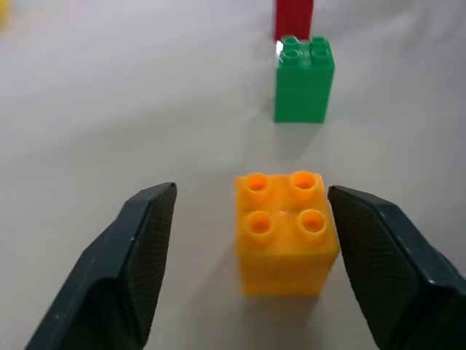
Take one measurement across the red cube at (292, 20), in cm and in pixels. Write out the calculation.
True span ≈ 2.9 cm
Edge pixels: (274, 20), (311, 20)
Span in the image = 311 − 274 = 37 px
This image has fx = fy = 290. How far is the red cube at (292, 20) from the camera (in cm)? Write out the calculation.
Depth = focal length × true span ÷ span in the image = 290 × 2.9 ÷ 37 = 22.7 cm
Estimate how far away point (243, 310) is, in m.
0.109
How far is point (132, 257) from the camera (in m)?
0.061
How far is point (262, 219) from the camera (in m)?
0.093
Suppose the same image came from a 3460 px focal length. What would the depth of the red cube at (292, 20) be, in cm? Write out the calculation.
Depth = focal length × true span ÷ span in the image = 3460 × 2.9 ÷ 37 = 271.2 cm
